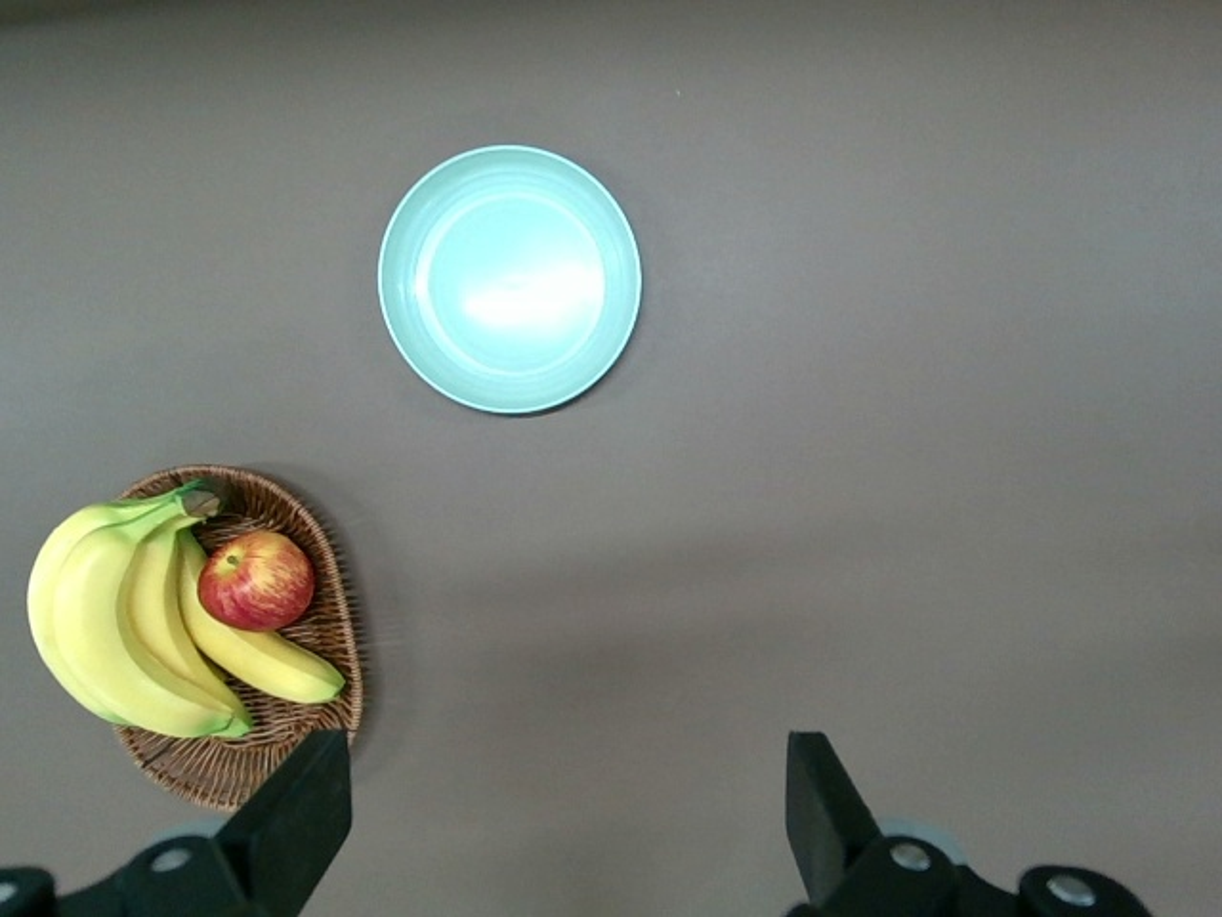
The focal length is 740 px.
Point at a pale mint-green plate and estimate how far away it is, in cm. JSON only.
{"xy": [510, 279], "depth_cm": 57.3}
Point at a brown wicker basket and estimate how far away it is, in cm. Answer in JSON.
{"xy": [304, 524], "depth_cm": 56.5}
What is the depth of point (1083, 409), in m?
0.585
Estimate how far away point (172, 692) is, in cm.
51.0
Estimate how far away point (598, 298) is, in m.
0.573
